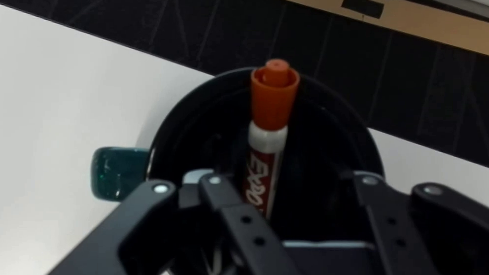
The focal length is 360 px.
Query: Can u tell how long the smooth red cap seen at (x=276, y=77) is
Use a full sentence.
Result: The true length of the smooth red cap seen at (x=276, y=77), not its pixel size, is 3.0 cm.
